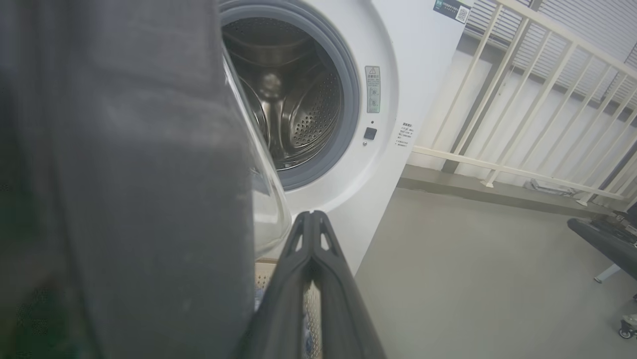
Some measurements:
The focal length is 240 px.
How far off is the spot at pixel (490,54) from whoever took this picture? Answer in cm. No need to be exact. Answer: ~119 centimetres
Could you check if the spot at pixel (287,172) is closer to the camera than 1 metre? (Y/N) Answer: Y
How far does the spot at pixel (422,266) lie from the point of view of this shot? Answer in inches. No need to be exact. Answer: ~33 inches
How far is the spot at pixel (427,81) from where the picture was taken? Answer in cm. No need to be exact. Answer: ~42 centimetres
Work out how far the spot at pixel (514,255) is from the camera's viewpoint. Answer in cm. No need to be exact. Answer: ~101 centimetres
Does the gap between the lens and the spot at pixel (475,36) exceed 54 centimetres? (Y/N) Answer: Y
